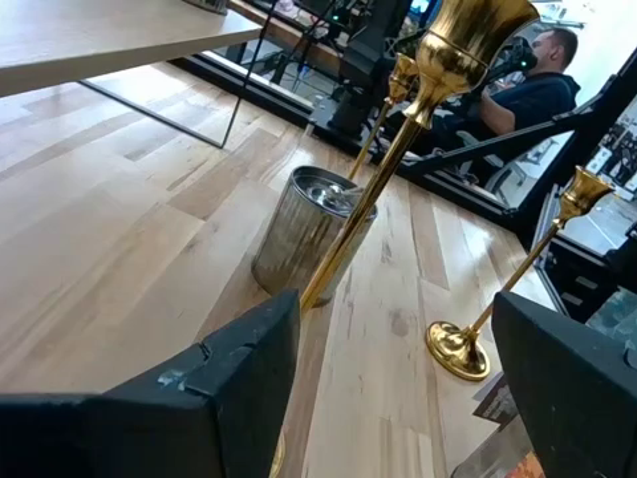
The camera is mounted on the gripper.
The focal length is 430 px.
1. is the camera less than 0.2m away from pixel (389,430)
No
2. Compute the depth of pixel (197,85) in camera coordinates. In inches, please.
27.1in
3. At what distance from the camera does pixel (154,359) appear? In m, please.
0.268m
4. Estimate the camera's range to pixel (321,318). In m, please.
0.360m
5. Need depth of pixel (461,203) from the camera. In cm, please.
77.3cm
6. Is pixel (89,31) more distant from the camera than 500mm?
No
